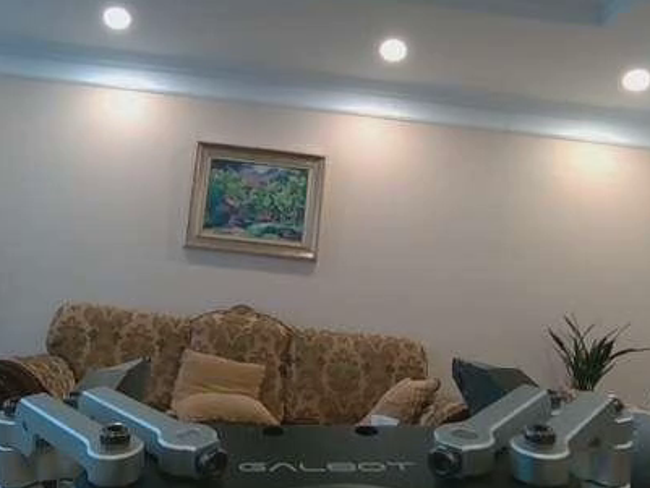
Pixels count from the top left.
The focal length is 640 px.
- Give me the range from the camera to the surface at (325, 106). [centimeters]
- 403.9 centimeters
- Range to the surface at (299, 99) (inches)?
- 158.1 inches
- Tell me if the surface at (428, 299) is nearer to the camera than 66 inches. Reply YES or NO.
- NO
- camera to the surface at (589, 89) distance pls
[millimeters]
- 4022 millimeters
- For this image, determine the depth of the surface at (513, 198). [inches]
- 163.0 inches
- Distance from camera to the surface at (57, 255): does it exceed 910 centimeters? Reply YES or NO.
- NO
